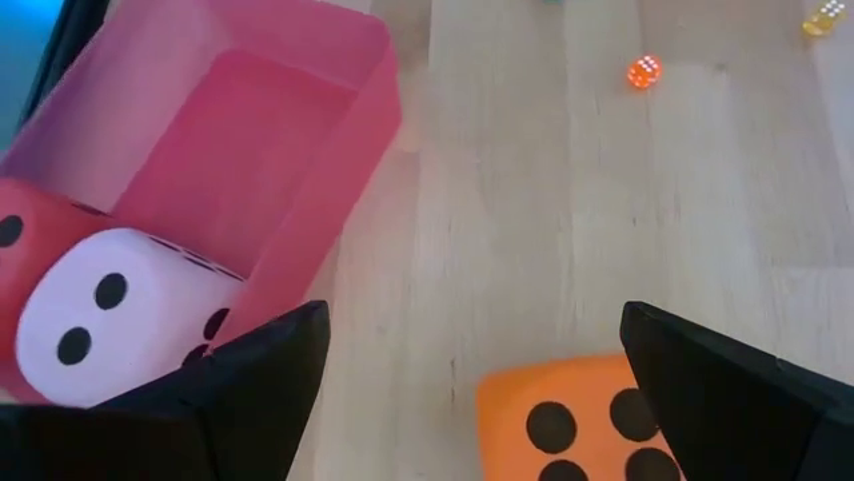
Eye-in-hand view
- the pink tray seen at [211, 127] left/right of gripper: left
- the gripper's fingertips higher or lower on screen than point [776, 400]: higher
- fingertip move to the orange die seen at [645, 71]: right 124 mm; up 65 mm; forward 195 mm
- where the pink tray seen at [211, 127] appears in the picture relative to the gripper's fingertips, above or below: above
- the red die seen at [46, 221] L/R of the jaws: left
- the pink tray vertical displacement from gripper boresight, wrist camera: up 28 mm
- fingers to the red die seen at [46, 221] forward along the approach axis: 110 mm
